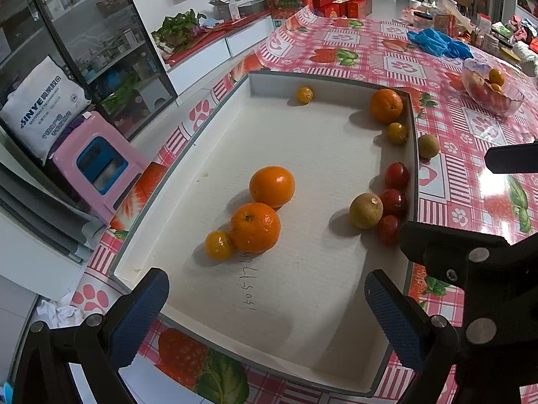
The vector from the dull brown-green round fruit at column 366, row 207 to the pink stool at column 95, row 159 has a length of 104.4 cm.
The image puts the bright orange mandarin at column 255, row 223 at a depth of 16.5 cm.
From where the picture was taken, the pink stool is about 80.9 cm away.
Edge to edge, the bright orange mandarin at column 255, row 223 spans 3.7 cm.
